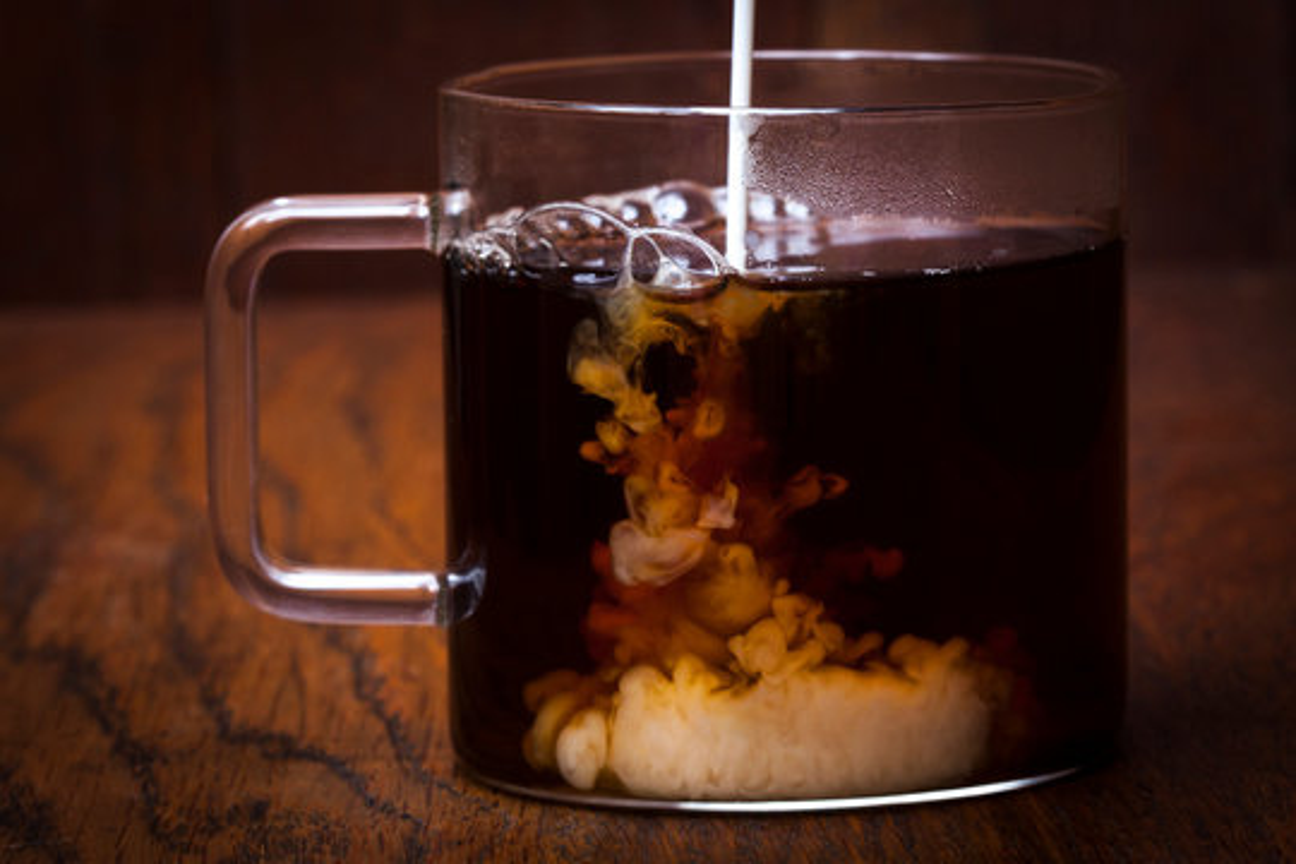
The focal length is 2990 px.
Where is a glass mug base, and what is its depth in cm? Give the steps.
Location: (769, 805)
Edge pixels: (476, 781), (1086, 766)
Size in pixels = √((1086 - 476)² + (781 - 766)²) = 610 px
Actual size ≈ 7.4 cm
Depth = focal length · actual size / size in pixels = 2990 · 7.4 / 610 = 36.3 cm
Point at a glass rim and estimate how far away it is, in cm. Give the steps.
Location: (901, 58)
Edge pixels: (440, 87), (1122, 87)
Size in pixels = 1122 - 440 = 682 px
Actual size ≈ 8.6 cm
Depth = focal length · actual size / size in pixels = 2990 · 8.6 / 682 = 37.7 cm
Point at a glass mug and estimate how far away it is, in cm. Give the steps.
Location: (754, 428)
Edge pixels: (214, 399), (1122, 450)
Size in pixels = √((1122 - 214)² + (450 - 399)²) = 909 px
Actual size ≈ 10.8 cm
Depth = focal length · actual size / size in pixels = 2990 · 10.8 / 909 = 35.5 cm
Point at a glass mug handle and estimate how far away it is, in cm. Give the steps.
Location: (241, 414)
Edge pixels: (284, 202), (322, 620)
Size in pixels = √((322 - 284)² + (620 - 202)²) = 420 px
Actual size ≈ 5.3 cm
Depth = focal length · actual size / size in pixels = 2990 · 5.3 / 420 = 37.7 cm
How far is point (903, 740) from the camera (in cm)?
35.3
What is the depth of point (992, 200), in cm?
35.8
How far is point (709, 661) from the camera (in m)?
0.350
